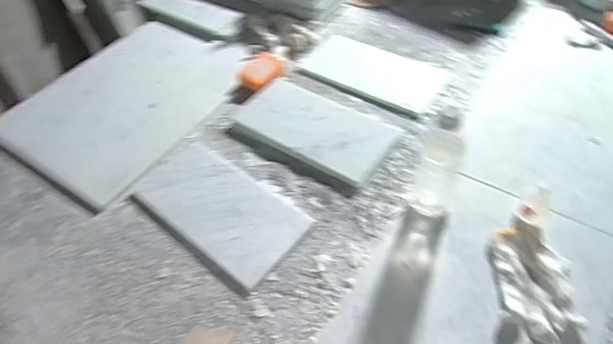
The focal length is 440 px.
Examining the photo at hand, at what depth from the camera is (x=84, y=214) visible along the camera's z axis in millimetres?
766

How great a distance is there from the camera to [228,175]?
2.606 feet

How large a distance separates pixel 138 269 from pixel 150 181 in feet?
0.569

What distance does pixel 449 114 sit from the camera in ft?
1.807

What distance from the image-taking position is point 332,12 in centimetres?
114.4

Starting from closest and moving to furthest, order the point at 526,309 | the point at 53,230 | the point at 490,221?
the point at 526,309
the point at 490,221
the point at 53,230

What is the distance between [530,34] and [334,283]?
2.556 feet

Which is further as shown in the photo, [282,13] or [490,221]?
[282,13]

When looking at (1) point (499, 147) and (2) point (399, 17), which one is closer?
(1) point (499, 147)

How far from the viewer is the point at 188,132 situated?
87.9 centimetres

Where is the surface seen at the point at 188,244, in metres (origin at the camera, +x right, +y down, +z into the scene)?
(-0.190, 0.117, 0.702)

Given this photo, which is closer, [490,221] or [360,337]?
[360,337]

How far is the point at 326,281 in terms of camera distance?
0.638 m

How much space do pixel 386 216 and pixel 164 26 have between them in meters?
0.824

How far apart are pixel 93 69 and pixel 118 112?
8.92 inches

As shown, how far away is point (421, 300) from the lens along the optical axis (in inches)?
23.59

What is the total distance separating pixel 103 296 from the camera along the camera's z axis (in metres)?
0.661

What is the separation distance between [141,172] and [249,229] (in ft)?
0.823

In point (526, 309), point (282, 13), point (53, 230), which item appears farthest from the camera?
point (282, 13)

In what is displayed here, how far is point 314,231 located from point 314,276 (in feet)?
0.269

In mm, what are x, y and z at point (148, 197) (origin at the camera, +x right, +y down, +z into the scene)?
(-278, 45, 769)

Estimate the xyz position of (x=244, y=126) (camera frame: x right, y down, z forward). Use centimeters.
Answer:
(-12.3, -9.1, 86.7)

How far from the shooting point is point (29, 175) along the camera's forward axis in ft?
2.738
